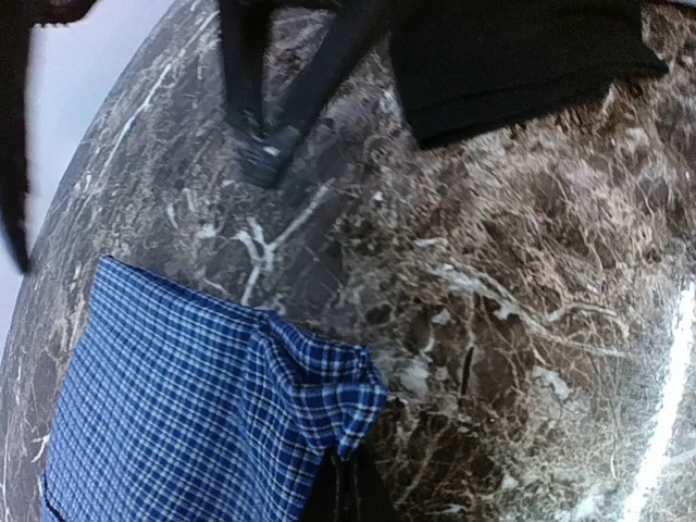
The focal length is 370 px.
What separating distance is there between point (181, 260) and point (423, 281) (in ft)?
0.459

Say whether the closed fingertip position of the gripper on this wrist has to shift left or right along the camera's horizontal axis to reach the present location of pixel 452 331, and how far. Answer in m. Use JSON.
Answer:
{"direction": "right", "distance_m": 0.039}

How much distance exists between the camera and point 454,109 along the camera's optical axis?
149mm

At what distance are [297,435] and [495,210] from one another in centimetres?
10.8

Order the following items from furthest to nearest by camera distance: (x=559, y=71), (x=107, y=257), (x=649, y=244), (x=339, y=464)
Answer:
(x=107, y=257), (x=559, y=71), (x=649, y=244), (x=339, y=464)

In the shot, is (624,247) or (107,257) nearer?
(624,247)

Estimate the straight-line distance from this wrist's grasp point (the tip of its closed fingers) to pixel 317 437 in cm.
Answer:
1.1

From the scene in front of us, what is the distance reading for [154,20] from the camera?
1.434 feet

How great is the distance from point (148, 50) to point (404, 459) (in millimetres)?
492

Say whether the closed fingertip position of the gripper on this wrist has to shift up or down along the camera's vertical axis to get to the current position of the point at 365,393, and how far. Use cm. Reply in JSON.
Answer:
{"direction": "up", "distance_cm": 1.9}

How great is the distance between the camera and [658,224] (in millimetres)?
104

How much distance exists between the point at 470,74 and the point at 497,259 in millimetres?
86

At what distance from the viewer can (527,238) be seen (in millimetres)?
127

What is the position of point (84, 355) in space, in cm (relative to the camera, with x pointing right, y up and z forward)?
(-14.5, -5.3, 17.4)

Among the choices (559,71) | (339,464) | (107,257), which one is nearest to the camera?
(339,464)

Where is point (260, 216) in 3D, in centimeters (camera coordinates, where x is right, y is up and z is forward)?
(-4.0, 2.3, 18.7)

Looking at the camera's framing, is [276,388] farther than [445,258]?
No

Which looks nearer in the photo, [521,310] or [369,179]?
[521,310]

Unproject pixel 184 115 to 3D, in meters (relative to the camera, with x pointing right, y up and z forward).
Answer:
(-0.121, 0.115, 0.261)

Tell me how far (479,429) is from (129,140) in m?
0.345

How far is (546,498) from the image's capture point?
0.310 feet

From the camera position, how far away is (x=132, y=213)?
0.812ft

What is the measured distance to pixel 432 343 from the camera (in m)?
0.131

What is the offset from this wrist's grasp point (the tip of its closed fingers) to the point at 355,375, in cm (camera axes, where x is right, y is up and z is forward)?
(0.2, 2.1, 1.3)

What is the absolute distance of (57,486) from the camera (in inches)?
5.52

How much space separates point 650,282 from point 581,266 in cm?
2.9

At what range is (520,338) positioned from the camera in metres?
0.117
